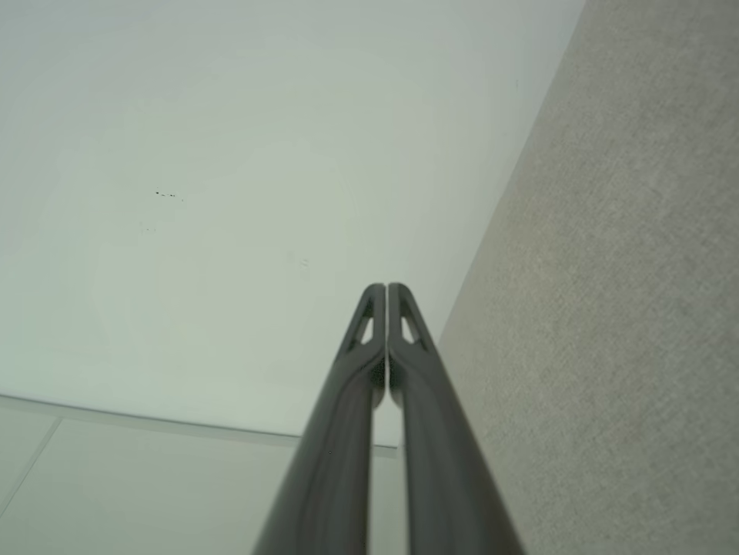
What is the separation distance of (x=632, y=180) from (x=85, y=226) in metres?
0.767

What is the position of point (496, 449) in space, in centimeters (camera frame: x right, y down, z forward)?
(10.3, 13.9, 30.1)

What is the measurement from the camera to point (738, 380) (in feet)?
0.435

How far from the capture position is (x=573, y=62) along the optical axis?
0.969ft

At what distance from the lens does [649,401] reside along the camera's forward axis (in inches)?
6.62

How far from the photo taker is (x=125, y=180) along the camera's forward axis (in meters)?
0.608

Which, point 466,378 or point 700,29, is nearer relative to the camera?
point 700,29

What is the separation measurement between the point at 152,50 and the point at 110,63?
6.7cm

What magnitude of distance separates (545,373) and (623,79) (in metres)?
0.195

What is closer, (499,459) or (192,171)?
(499,459)

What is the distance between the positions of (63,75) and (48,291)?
401 millimetres

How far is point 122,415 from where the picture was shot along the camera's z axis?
0.895 meters

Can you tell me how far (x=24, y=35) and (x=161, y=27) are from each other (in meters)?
0.190

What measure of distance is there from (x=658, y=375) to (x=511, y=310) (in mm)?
154

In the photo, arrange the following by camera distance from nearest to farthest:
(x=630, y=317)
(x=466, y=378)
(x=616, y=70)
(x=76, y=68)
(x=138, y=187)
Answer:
1. (x=630, y=317)
2. (x=616, y=70)
3. (x=466, y=378)
4. (x=76, y=68)
5. (x=138, y=187)

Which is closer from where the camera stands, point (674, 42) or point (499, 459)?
point (674, 42)

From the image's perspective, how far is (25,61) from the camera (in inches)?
20.04

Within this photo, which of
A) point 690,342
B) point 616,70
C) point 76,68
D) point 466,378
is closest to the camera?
point 690,342

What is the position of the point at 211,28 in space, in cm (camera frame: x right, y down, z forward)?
(-20.4, -32.1, 48.0)

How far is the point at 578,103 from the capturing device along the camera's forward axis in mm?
274

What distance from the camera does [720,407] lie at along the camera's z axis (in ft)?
0.450

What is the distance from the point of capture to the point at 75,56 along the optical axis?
1.678 feet

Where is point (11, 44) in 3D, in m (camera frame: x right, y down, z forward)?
(-0.487, -0.317, 0.492)
